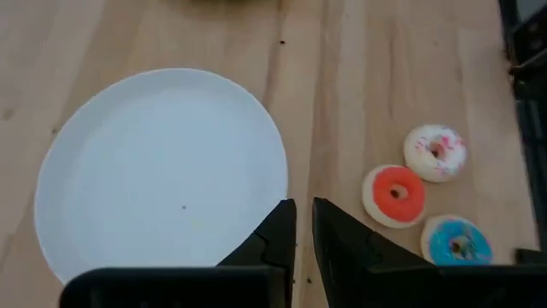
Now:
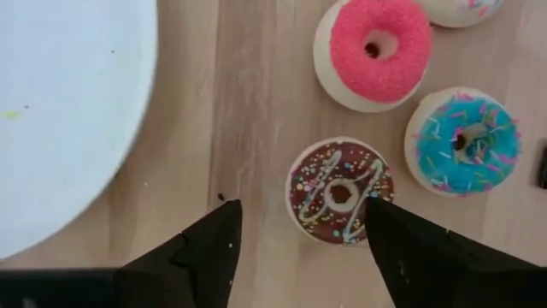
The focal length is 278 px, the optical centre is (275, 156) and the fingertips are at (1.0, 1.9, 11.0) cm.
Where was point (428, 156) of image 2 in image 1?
[437, 255]
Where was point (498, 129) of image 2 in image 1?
[475, 239]
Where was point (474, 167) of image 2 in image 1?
[465, 261]
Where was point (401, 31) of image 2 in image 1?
[408, 185]
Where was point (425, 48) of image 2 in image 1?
[422, 194]
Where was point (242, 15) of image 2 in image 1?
[320, 176]
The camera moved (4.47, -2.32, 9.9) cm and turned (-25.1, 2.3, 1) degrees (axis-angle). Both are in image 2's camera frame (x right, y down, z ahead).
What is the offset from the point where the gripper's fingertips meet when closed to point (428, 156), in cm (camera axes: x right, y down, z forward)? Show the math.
Same point in image 1: (437, 255)
Lens distortion: small
Corrected for the turn = (437, 255) rotated by (25.1, -2.3, -1) degrees = (415, 126)
Disparity in y = 126 - 156 = -30 px
Pixels from centre = 126 - 156 = -30 px
Depth = (focal length * move down - pixels from centre * move ahead) / disparity = (278 * (-2.32) - (-30) * 9.9) / (-30) = (-644.96 - (-297)) / (-30) = -347.96 / (-30) = 11.6 cm
Right of the camera = (x - centre x) * depth / focal length = (428 - 275) * 11.6 / 278 = 6.4 cm
Down from the camera = (y - centre y) * depth / focal length = (156 - 156) * 11.6 / 278 = 0.0 cm
From the fingertips = (right, down, depth) - fingertips = (6.4, 0.0, 11.6) - (1.0, 1.9, 11.0) = (5.4, -1.9, 0.6) cm
Is that point where the fingertips would close? no
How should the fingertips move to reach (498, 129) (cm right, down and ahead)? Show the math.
Same point in image 1: (475, 239)
Lens distortion: small
Corrected for the turn = (475, 239) rotated by (25.1, -2.3, -1) degrees = (454, 111)
Disparity in x = 454 - 498 = -44 px
Pixels from centre = 454 - 275 = 179 px
Depth = (focal length * move right - pixels from centre * move ahead) / disparity = (278 * 4.47 - 179 * 9.9) / (-44) = (1242.66 - 1772.1) / (-44) = -529.44 / (-44) = 12.0 cm
Right of the camera ~ 9.8 cm
Down from the camera ~ -1.2 cm
From the fingertips = (right, down, depth) - fingertips = (9.8, -1.2, 12.0) - (1.0, 1.9, 11.0) = (8.8, -3.1, 1.0) cm
Is that point where the fingertips would close? no
